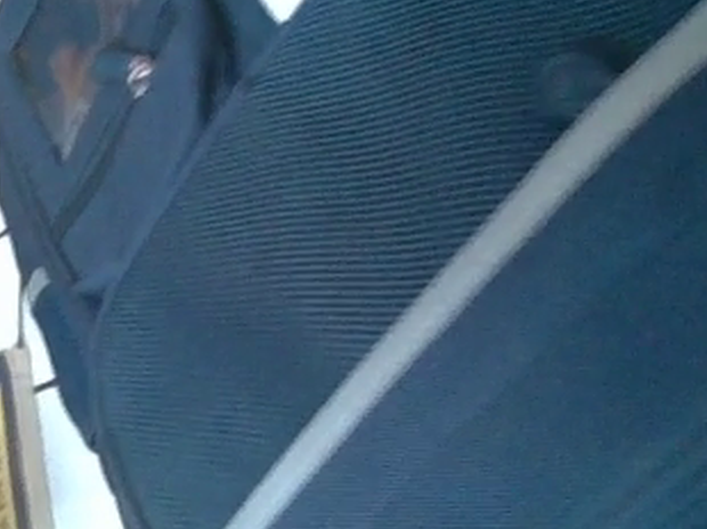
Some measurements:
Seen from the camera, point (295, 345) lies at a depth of 23.0 centimetres.
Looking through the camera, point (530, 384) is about 18.1 centimetres away.
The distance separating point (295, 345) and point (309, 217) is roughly 3.3 centimetres.
